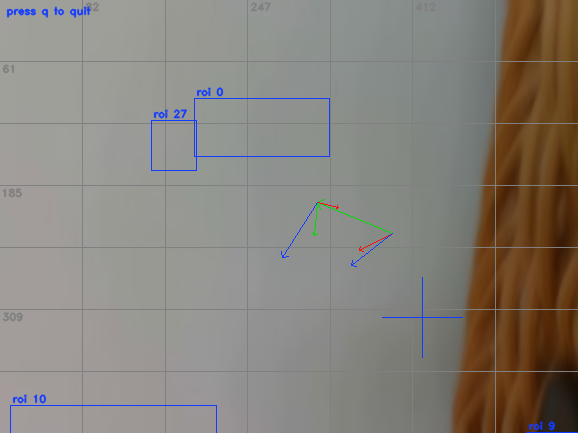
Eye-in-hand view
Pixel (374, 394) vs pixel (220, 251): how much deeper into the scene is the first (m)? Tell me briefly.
About 0.040 metres further away.
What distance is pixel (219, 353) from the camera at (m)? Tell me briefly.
The camera is 0.241 metres from pixel (219, 353).
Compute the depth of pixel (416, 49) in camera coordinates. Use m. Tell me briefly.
0.256 metres.
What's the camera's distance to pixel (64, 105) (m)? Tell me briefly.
The depth is 0.205 metres.
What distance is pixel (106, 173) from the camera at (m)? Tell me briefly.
Roughly 0.214 metres from the viewpoint.
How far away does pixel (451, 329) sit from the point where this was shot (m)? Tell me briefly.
Roughly 0.286 metres.
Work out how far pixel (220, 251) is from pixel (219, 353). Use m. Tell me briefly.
I'd say 0.031 metres.
